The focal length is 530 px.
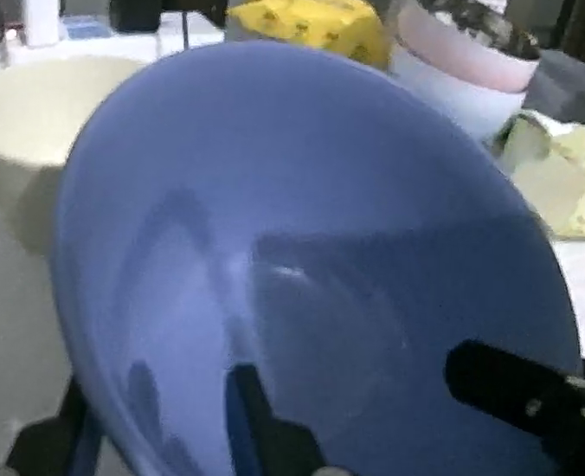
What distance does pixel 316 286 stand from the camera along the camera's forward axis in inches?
8.39

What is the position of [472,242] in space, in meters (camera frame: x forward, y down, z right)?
(0.201, 0.002, 0.071)

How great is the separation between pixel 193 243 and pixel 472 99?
272mm

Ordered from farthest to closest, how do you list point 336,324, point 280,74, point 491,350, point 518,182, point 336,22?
1. point 336,22
2. point 518,182
3. point 336,324
4. point 280,74
5. point 491,350

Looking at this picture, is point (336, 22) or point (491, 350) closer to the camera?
point (491, 350)

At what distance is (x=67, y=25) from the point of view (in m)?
0.403

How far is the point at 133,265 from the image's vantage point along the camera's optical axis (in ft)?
0.523

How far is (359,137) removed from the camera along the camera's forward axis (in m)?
0.205

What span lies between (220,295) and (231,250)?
0.018 meters

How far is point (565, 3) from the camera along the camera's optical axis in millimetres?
973

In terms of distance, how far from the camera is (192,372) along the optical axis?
0.569 feet

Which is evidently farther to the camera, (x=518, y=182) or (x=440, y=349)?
(x=518, y=182)

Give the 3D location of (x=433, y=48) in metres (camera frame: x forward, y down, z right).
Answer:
(0.364, -0.136, 0.108)

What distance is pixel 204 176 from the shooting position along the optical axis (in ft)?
0.598

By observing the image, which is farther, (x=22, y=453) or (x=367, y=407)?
(x=367, y=407)

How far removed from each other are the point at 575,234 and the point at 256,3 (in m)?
0.320

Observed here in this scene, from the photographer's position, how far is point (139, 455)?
0.283ft

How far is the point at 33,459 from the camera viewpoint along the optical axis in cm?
7.9

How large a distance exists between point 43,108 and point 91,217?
175 mm

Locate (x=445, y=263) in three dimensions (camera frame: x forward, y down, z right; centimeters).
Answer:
(20.7, 1.0, 6.2)

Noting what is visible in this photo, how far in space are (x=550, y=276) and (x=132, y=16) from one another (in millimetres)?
373

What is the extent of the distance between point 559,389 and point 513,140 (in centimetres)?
30.7

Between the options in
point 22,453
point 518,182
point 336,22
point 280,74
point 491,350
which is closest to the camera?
point 22,453
